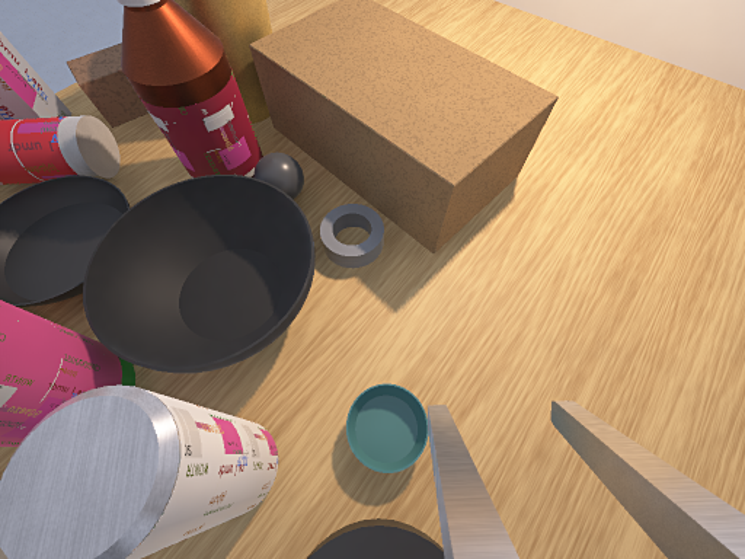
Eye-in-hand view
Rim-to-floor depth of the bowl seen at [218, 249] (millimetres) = 52 mm
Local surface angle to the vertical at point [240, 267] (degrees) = 90 degrees
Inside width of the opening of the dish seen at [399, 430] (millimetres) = 49 mm
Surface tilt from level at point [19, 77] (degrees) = 90 degrees
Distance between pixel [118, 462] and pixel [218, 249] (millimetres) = 211 mm
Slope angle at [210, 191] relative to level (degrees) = 77 degrees
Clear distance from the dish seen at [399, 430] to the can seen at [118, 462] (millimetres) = 45 mm
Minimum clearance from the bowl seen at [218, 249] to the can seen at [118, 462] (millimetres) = 24 mm
